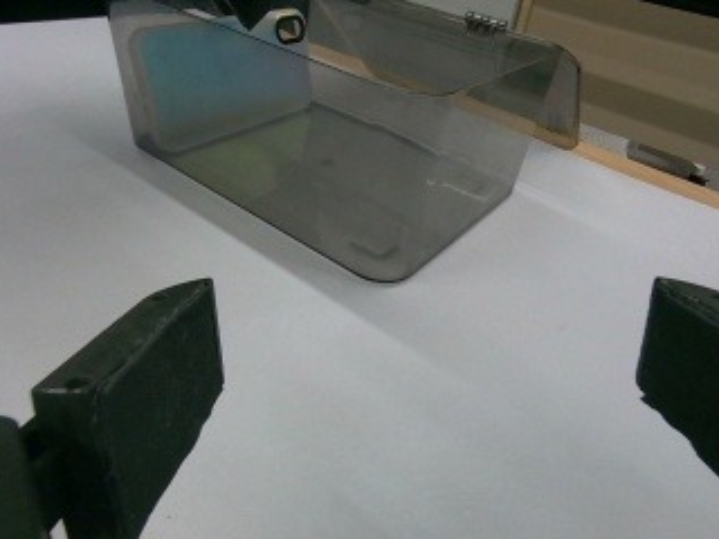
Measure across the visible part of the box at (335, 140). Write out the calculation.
Physical span ≈ 34.1 cm
Edges: (135, 140), (576, 140)
Span in pixels = 576 - 135 = 441 px
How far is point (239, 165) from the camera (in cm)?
26.6
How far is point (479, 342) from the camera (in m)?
0.226
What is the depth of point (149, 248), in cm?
24.8
